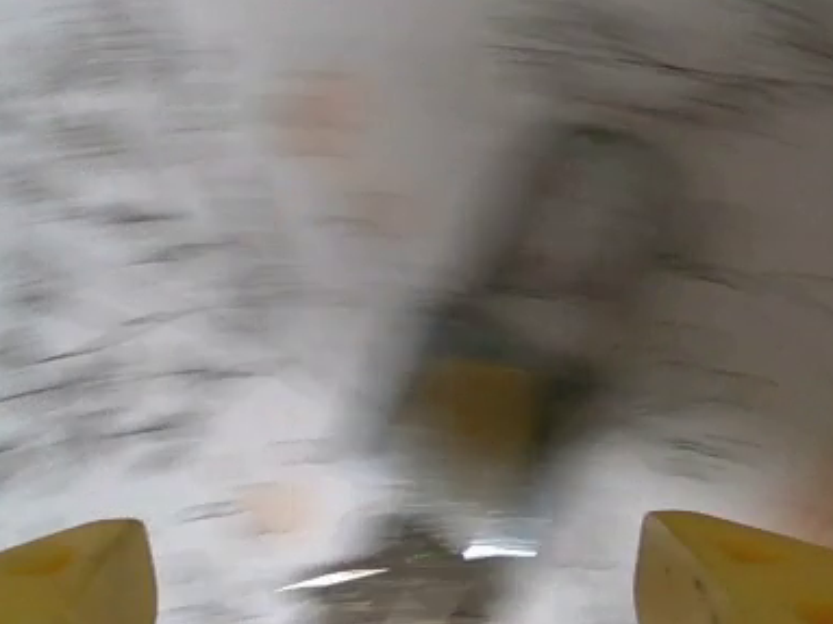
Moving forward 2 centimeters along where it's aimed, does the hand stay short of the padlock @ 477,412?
yes
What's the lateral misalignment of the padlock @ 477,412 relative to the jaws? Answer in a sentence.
Measured sideways from the fingers, the position of the padlock @ 477,412 is 1.3 centimeters to the right.
